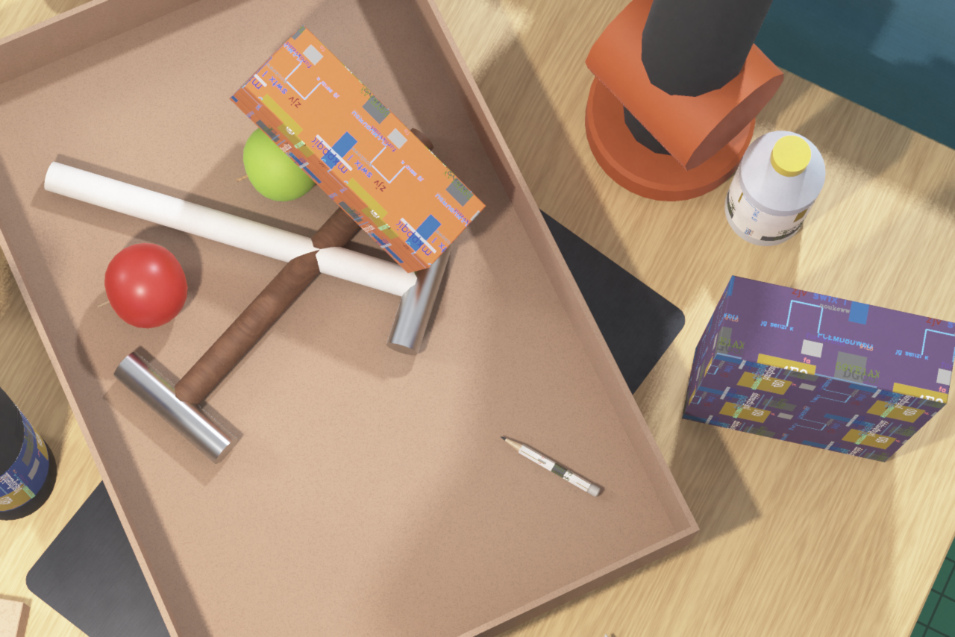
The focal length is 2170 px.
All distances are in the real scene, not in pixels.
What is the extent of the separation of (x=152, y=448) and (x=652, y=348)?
415mm

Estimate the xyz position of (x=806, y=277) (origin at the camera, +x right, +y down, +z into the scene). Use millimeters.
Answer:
(274, -34, 1801)

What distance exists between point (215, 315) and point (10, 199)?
0.20 m

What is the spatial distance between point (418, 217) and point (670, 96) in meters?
0.22

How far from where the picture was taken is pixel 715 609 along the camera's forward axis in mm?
1727

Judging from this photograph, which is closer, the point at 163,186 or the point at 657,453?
the point at 657,453

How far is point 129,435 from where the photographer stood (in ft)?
5.74

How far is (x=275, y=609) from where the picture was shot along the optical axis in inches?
67.51

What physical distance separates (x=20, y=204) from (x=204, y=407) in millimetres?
234

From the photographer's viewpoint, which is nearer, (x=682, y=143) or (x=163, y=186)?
(x=682, y=143)

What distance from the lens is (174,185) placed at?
5.919 ft

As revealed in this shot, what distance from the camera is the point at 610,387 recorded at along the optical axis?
1.74 metres

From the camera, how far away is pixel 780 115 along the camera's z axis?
1.84 meters

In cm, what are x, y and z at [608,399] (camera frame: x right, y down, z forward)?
(10.7, 6.6, 176.6)

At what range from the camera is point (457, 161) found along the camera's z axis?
181.6 centimetres

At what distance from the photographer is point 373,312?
178.0 centimetres
